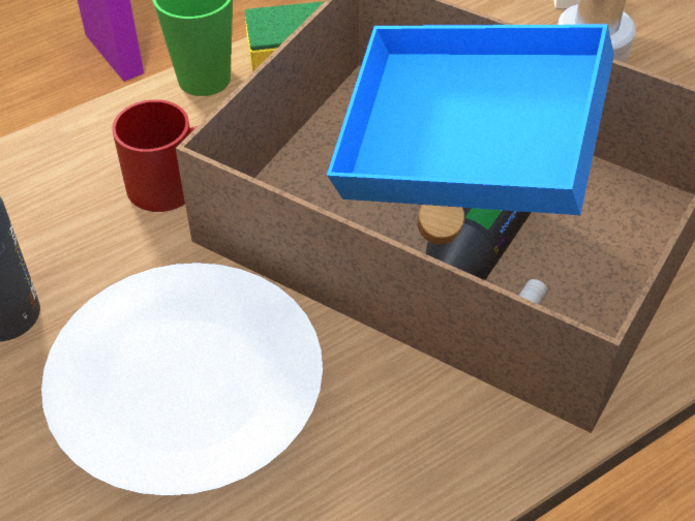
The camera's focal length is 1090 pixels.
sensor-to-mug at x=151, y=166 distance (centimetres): 99.1
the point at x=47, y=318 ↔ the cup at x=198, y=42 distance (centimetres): 31.8
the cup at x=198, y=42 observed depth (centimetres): 108.1
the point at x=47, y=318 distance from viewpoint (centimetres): 95.5
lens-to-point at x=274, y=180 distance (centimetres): 106.0
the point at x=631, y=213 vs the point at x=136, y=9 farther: point at x=136, y=9
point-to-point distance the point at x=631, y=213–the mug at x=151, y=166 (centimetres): 45.1
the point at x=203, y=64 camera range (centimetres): 110.7
